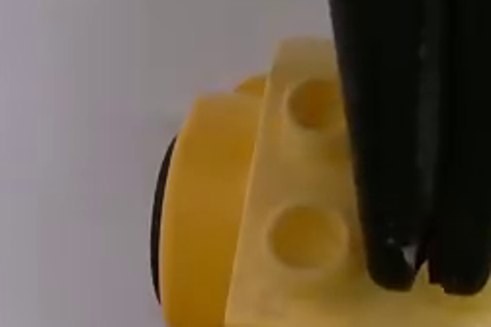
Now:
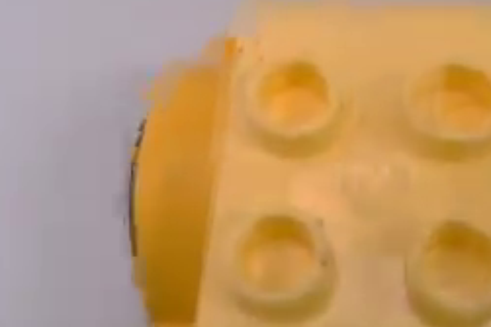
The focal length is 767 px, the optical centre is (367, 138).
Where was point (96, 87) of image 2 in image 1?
out of view
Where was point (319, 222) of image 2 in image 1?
moved
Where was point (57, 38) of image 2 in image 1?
out of view
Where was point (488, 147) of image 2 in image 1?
moved
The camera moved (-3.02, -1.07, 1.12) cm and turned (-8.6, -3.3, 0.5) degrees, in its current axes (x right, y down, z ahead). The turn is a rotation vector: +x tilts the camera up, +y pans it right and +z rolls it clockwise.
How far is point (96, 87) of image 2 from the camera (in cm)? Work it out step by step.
Same point in image 1: out of view, so can't triangulate
Estimated depth ≈ 12.7 cm
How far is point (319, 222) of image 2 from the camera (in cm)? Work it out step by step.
Same point in image 1: it moved, so can't triangulate
Estimated depth ≈ 7.0 cm
